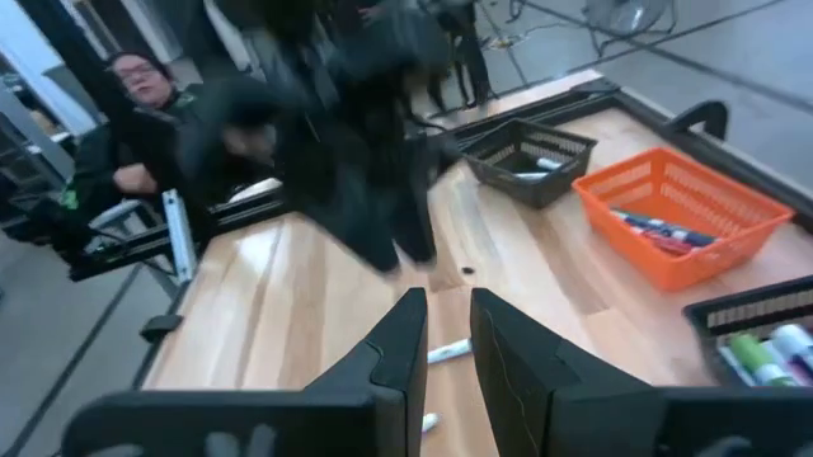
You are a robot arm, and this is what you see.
If you slide a sheet of paper up over the printed photo from its bottom edge, which of the blue marker located at (667, 229) or the green marker located at (769, 375) gets hidden first? The green marker.
If a tool sits on the right side of the blue marker located at (667, 229) in the camera's view and pushes it sideways, will the blue marker located at (667, 229) move away from the gripper? No.
